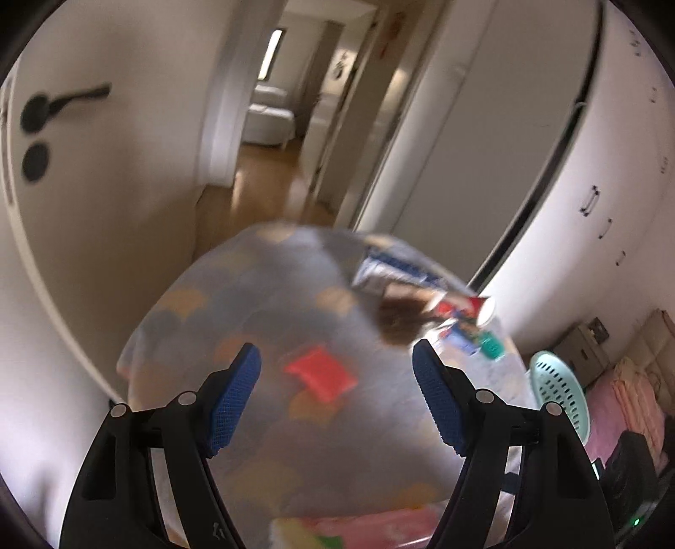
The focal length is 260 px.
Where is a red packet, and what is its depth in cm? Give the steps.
Pixel: (321, 374)
Endpoints: (300, 355), (343, 393)
Span in the image = √((343 − 300)² + (393 − 355)²) = 57 px
Actual span ≈ 6.0 cm
Distance = focal length × actual span ÷ span in the image = 260 × 6.0 ÷ 57 = 27.4 cm
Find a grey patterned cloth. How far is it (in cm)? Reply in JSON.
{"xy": [253, 304], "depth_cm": 29.5}
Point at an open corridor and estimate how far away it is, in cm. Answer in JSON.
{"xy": [270, 169], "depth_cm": 263.5}
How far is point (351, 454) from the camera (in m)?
0.205
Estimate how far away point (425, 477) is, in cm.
20.0
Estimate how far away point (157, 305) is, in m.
0.243
